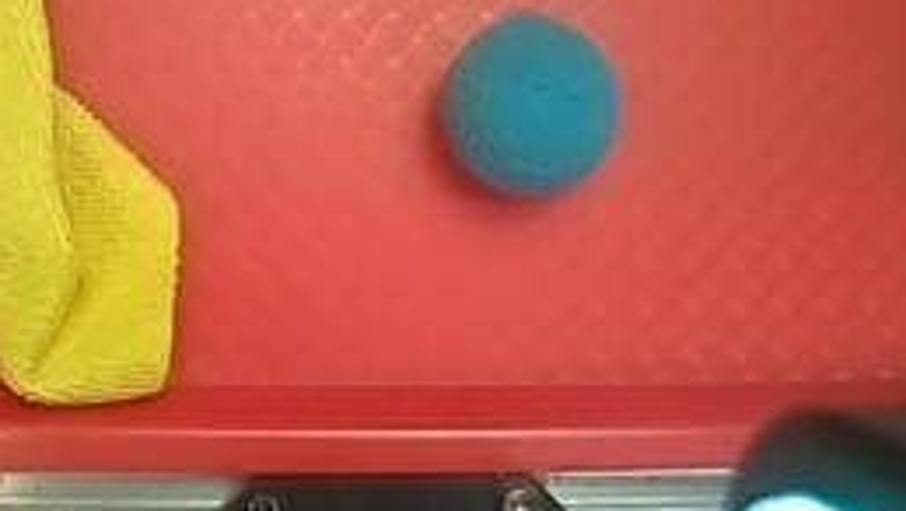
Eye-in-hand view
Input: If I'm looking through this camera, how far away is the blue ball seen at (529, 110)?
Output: roughly 25.0 centimetres
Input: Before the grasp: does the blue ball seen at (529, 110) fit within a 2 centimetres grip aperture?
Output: no
